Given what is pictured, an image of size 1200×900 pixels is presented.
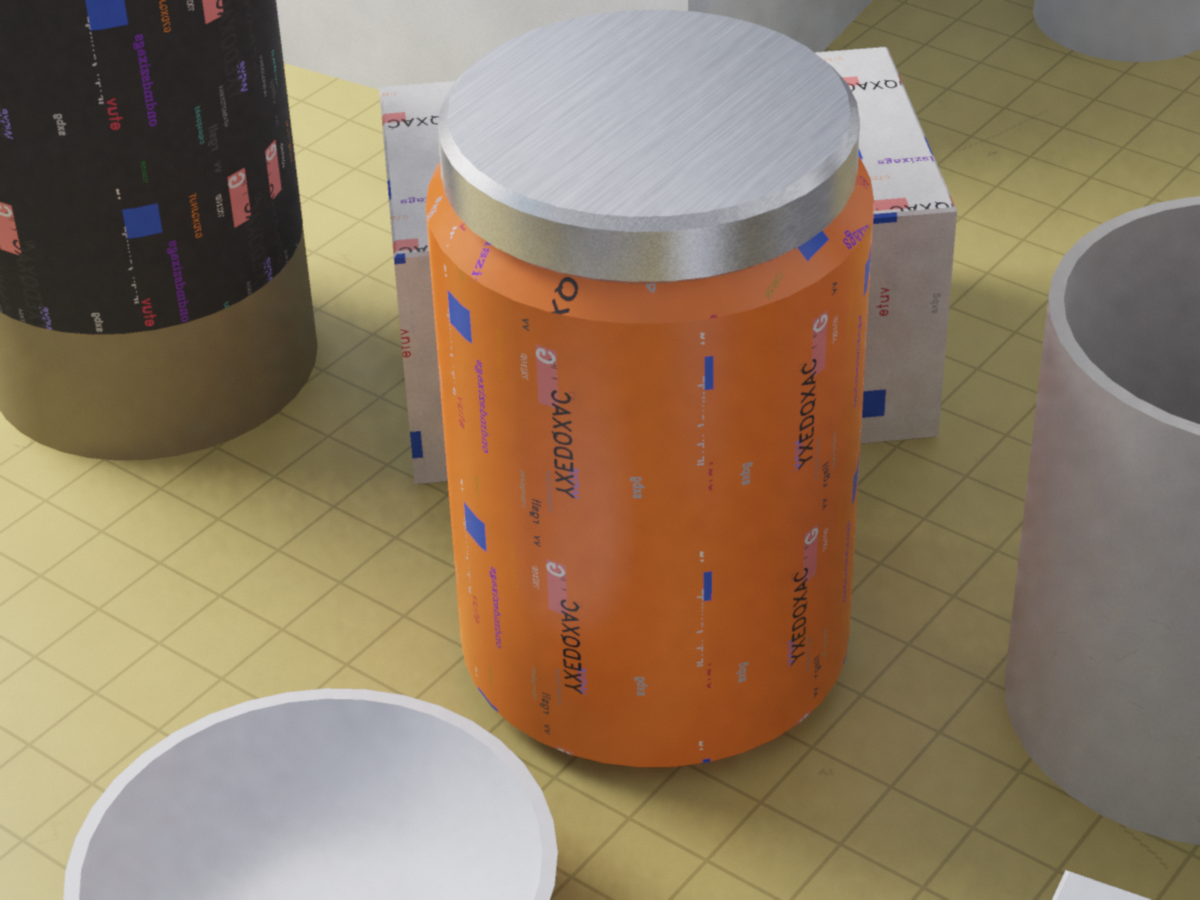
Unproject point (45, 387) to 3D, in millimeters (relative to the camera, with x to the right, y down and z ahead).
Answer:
(-140, -16, 604)

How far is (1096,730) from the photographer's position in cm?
49.9

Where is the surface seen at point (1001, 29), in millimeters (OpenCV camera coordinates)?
(131, -137, 778)

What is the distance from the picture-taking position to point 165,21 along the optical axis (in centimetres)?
54.3

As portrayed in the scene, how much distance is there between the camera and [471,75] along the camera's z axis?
47.6 centimetres

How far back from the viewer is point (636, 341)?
44.5 centimetres

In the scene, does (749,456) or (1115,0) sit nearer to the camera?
(749,456)

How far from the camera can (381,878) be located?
496 mm

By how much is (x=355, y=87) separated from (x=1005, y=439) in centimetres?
26.0

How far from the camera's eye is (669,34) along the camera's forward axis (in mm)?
487

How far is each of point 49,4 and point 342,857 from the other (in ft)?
0.654

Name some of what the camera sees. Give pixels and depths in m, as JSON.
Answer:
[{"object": "jar", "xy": [652, 379], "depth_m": 0.451}]

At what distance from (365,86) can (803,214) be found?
341mm

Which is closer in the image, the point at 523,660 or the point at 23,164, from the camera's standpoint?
the point at 523,660

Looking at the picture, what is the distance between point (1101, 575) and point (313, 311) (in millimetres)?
251

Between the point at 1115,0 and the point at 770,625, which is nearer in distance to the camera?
the point at 770,625

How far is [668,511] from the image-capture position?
47.1cm

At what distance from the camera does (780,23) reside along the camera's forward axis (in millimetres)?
732
